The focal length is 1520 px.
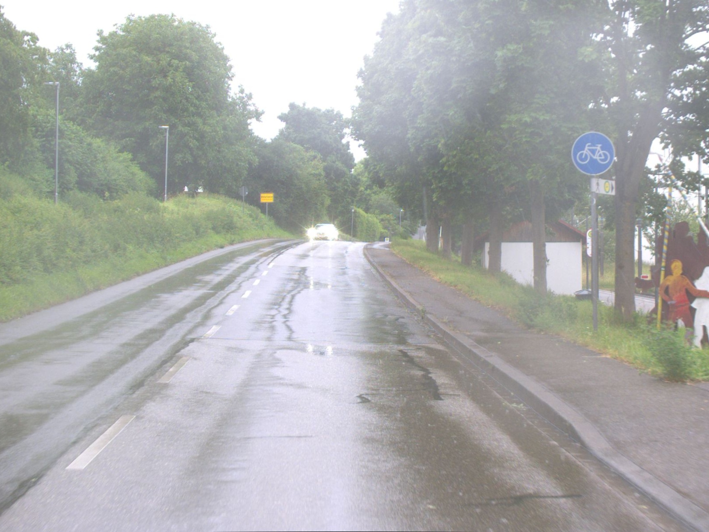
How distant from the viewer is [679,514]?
8.67 metres

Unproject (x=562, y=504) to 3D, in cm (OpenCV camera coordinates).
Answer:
(122, 139, 895)

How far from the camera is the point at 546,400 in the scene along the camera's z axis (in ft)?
45.6

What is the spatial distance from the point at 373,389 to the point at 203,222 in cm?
5684

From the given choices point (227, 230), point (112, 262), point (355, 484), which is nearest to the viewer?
point (355, 484)

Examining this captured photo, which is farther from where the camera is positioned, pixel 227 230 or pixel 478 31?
pixel 227 230

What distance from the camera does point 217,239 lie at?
6940 centimetres

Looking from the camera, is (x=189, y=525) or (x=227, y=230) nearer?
(x=189, y=525)

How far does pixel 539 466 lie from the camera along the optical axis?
10.5 m

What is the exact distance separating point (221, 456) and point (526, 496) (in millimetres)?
2518

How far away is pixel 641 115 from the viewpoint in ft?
81.4

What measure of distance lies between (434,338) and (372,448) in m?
12.1

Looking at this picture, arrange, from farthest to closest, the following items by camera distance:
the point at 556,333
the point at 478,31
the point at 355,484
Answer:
the point at 478,31, the point at 556,333, the point at 355,484

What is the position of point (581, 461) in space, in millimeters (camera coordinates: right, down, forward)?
(1607, 1372, 10774)

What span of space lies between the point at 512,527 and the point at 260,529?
1.35 metres

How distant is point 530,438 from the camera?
12146 mm

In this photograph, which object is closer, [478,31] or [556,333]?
[556,333]

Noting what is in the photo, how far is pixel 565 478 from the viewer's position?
9.94 m

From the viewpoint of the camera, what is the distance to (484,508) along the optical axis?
867 cm

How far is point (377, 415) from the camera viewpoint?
13.3 m

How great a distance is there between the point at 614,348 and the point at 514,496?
9916mm

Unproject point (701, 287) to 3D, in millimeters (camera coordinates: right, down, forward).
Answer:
(4640, 293, 20381)

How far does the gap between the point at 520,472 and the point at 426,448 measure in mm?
1277
